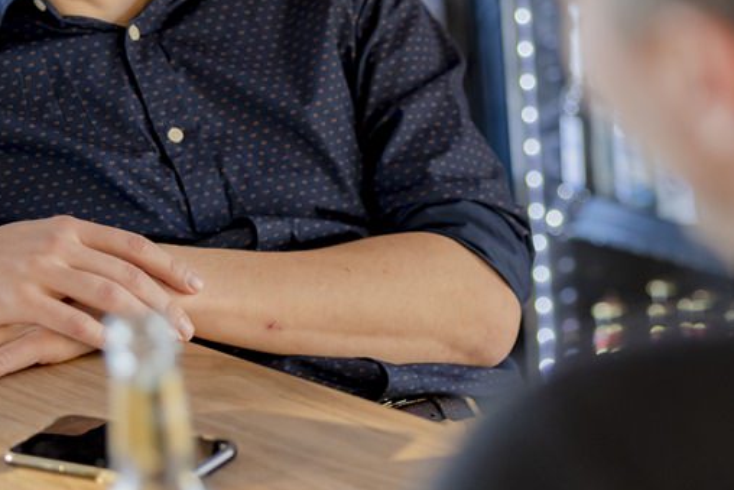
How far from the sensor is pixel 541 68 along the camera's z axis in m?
3.44

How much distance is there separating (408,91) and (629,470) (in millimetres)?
1423

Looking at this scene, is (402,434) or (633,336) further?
(633,336)

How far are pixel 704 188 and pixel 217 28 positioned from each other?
1.33 m

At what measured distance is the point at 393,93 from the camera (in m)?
2.02

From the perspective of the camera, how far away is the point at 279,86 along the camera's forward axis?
6.61 ft

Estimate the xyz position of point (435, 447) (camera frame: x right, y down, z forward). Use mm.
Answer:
(53, 154, 1371)

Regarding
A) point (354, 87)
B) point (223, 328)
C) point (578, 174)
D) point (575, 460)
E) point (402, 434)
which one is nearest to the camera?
point (575, 460)

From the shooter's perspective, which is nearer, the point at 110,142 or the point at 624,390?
the point at 624,390

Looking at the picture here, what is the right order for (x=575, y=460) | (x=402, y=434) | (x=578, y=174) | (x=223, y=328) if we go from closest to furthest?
(x=575, y=460), (x=402, y=434), (x=223, y=328), (x=578, y=174)

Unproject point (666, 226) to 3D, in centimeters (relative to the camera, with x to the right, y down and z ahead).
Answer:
(57, -4, 340)

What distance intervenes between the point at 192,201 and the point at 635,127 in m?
1.24

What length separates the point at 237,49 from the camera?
202 cm

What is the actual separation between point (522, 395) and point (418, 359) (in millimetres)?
1214

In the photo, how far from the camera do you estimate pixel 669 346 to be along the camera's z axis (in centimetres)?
65

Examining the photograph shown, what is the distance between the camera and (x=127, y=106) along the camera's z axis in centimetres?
198

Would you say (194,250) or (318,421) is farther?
(194,250)

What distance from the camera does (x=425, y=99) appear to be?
79.5 inches

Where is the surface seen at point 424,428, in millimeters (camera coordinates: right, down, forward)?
(45, 144, 1414)

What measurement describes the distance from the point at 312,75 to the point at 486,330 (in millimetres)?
359

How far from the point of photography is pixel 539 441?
2.08ft

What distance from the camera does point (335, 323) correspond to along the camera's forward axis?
179 cm

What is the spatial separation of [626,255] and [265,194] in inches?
69.7
